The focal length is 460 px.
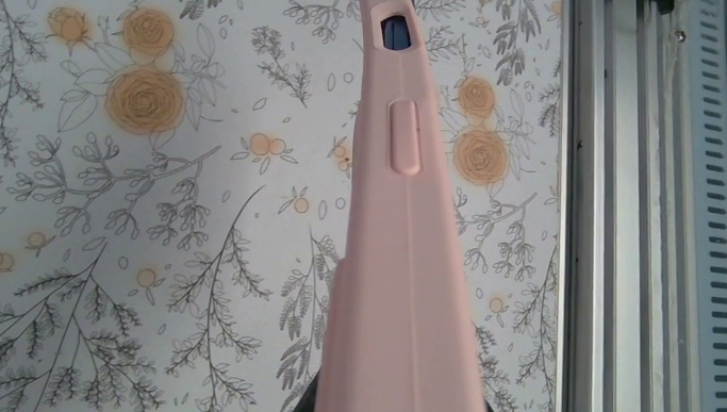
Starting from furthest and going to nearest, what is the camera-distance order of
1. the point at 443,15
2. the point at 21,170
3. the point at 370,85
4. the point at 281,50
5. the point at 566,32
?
the point at 566,32 → the point at 443,15 → the point at 281,50 → the point at 21,170 → the point at 370,85

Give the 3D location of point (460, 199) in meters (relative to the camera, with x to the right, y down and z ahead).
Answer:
(0.062, -0.004, 0.293)

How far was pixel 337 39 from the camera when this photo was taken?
287 mm

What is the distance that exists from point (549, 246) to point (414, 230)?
280 millimetres

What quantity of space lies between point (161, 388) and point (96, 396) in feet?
0.10

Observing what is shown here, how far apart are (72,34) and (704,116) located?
0.43 m

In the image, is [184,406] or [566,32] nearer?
[184,406]

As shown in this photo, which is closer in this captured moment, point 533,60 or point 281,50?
point 281,50

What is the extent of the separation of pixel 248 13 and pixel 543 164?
8.43 inches

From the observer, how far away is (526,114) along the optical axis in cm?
31.3

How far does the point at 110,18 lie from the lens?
0.26m

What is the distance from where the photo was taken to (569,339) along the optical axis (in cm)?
29.8

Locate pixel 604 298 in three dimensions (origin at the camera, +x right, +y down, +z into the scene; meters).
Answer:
(0.164, 0.063, 0.306)

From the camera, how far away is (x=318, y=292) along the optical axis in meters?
0.26

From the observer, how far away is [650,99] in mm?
337

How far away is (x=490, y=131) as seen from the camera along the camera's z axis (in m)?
0.30

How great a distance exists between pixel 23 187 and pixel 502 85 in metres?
0.29

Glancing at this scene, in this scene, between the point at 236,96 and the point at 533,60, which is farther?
the point at 533,60

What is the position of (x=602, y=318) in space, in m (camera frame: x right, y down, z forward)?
(0.161, 0.076, 0.302)

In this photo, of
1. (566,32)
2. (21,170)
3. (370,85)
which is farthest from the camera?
(566,32)

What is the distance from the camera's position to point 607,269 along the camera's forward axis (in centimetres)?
31.0

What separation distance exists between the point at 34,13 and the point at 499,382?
337mm

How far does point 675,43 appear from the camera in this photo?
1.134 feet
